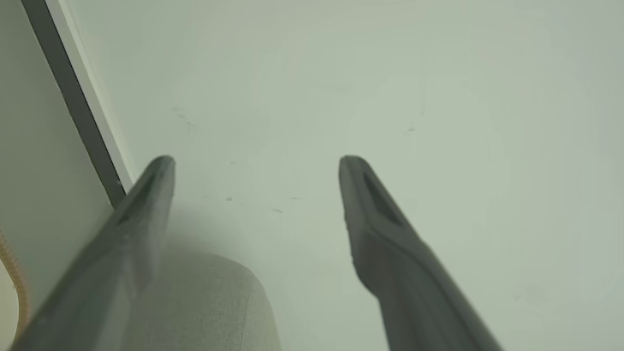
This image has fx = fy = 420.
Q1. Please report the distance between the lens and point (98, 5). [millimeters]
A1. 547 millimeters

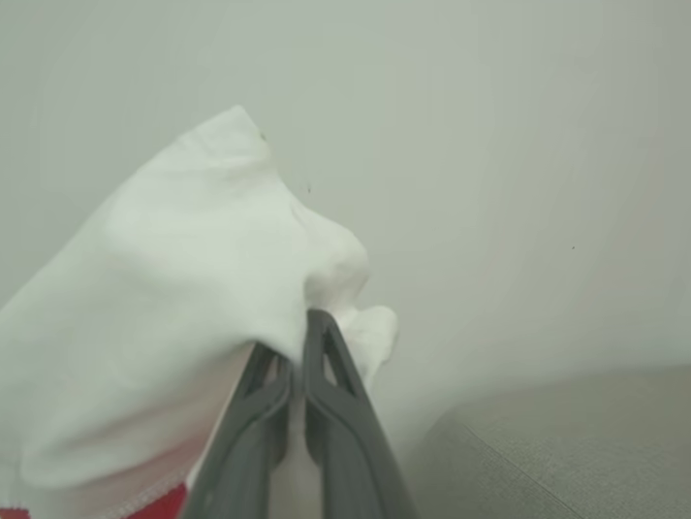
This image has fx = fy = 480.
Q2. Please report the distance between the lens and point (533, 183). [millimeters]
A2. 801 millimeters

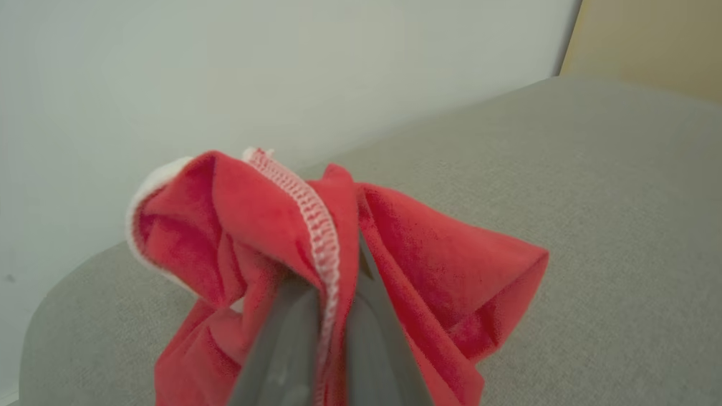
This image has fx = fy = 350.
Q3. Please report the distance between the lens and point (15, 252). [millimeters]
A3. 360 millimeters

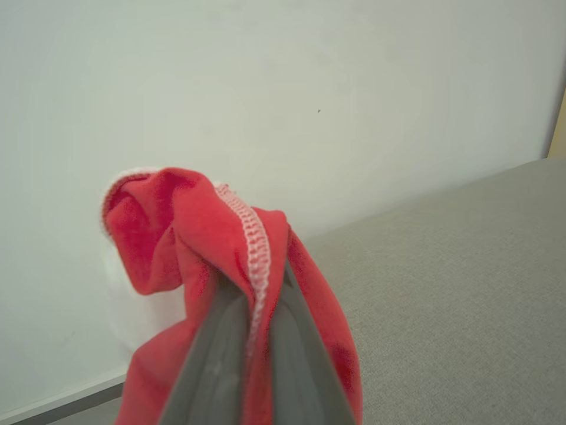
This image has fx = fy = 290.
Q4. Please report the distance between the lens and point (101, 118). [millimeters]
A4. 426 millimeters

